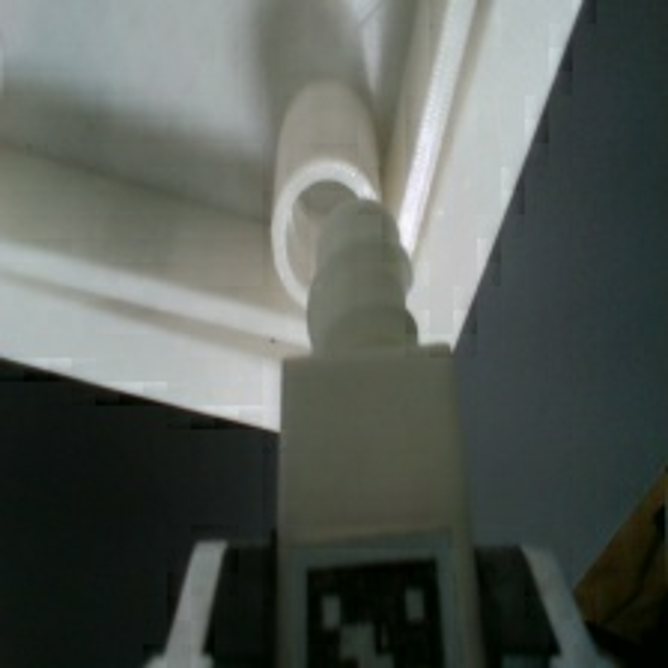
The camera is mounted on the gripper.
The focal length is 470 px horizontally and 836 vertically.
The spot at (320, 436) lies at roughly 78 mm from the camera.
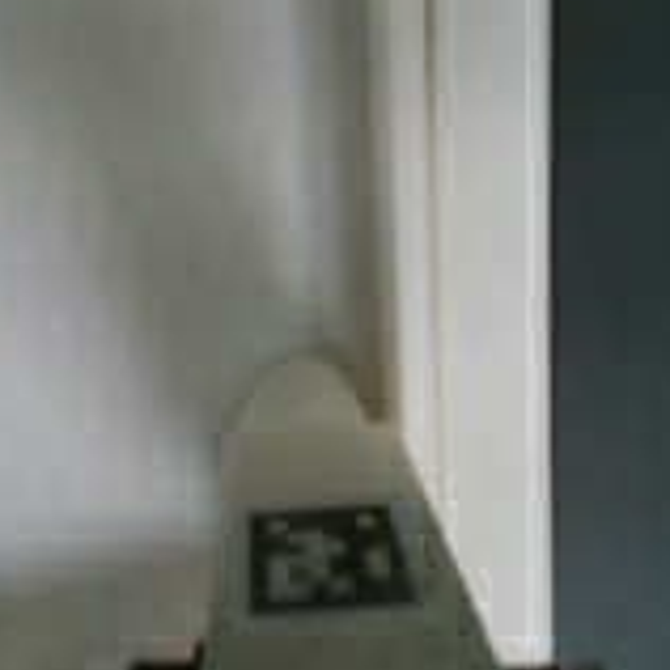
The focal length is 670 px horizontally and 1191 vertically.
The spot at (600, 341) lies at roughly 158 mm from the camera.
